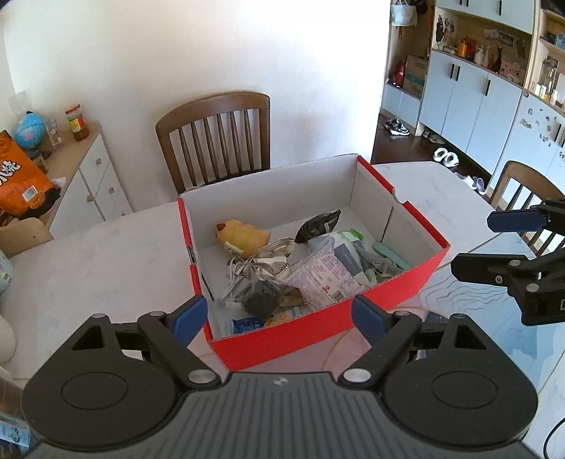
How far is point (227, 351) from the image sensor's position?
8.48 inches

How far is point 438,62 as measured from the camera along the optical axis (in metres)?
1.651

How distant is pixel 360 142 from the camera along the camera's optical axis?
50.49 inches

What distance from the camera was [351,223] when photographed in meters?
0.433

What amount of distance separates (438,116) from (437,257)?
2407 mm

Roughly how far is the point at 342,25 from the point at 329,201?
912 millimetres

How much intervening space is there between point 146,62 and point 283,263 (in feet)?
2.954

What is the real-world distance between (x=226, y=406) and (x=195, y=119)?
98.7 cm

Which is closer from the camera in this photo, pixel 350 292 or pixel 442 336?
pixel 442 336

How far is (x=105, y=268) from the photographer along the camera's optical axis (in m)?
0.376

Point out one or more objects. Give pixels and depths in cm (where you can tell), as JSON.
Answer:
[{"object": "blue-patterned mat", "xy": [521, 342]}, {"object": "black packet", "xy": [318, 224], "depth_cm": 35.7}, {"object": "mint-green stick", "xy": [390, 254]}, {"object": "wooden chair", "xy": [213, 106], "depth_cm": 87.3}, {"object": "red cardboard box", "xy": [318, 335], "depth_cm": 27.3}, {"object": "white table", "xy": [106, 261], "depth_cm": 38.5}]

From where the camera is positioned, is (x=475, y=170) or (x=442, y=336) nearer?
(x=442, y=336)

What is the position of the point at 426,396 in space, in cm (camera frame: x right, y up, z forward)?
(3.4, -3.8, 4.6)

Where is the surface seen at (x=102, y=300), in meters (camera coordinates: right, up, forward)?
(-0.272, -0.101, 0.333)

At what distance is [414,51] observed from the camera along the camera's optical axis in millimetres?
1963

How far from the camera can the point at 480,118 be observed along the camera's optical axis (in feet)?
4.951

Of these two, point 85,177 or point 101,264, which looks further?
point 85,177

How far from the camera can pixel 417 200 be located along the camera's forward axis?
478 millimetres
